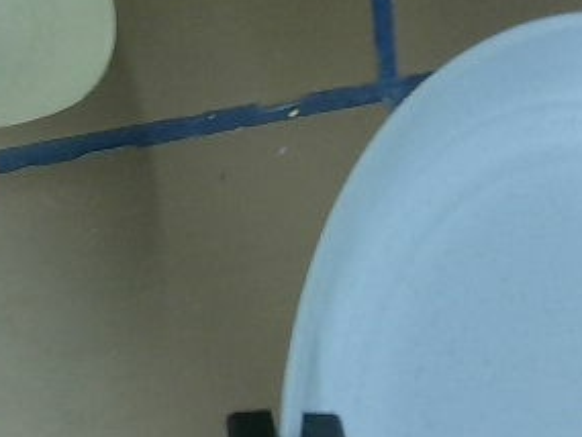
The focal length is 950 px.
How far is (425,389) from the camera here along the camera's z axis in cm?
19.1

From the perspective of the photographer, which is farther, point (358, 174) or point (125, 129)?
point (125, 129)

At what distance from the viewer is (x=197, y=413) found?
455mm

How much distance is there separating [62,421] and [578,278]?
29.5 cm

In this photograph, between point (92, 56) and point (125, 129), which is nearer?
point (92, 56)

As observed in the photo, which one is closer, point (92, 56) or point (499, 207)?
point (499, 207)

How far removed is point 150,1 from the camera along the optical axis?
39.2cm

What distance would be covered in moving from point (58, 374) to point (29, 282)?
4.6 cm

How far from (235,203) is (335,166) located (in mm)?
50

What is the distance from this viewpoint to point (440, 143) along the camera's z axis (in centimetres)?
18.6

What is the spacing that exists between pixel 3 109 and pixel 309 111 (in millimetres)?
207

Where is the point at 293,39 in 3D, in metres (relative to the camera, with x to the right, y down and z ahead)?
(0.001, -0.079, 0.418)

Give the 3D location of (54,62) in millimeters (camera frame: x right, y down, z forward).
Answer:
(-74, -48, 287)

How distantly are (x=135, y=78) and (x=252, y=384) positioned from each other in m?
0.16

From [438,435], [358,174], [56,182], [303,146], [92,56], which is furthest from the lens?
[303,146]

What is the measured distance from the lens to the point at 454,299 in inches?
7.62

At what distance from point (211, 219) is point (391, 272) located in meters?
0.25

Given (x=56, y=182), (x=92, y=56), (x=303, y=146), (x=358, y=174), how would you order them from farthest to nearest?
(x=303, y=146) → (x=56, y=182) → (x=92, y=56) → (x=358, y=174)

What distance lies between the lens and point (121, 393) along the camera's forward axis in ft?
1.44

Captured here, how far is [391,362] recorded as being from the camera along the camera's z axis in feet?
0.62

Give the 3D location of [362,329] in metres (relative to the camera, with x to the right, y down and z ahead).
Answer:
(0.013, 0.021, 0.186)

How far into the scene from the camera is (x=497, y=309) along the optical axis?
0.20 metres

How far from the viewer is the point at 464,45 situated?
1.462 ft
